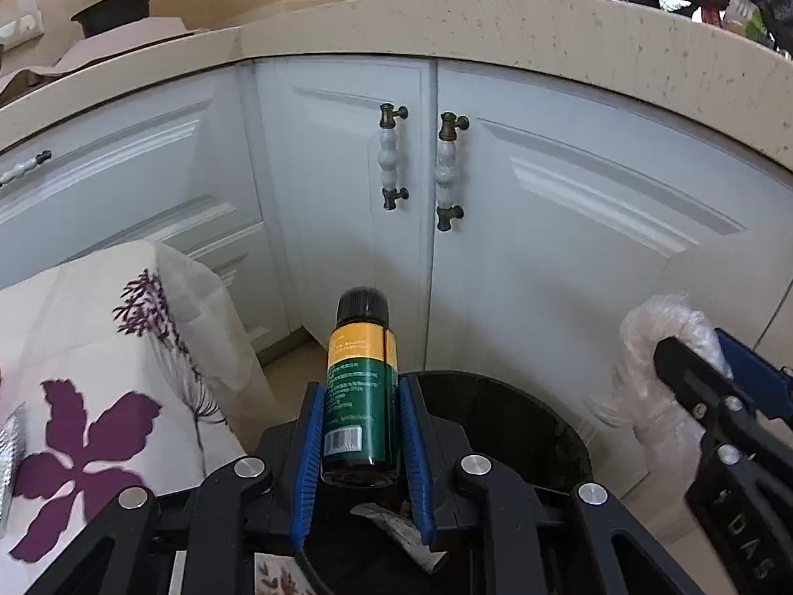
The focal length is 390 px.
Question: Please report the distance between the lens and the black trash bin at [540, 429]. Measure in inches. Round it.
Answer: 14 inches

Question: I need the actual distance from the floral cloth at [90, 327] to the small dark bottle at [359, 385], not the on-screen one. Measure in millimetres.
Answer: 213 millimetres

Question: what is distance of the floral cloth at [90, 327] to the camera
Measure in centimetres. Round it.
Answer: 22 centimetres

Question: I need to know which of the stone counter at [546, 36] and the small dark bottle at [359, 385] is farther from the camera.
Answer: The stone counter

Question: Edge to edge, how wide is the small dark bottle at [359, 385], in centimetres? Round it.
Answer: 2 centimetres

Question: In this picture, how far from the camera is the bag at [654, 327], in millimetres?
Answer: 121 millimetres

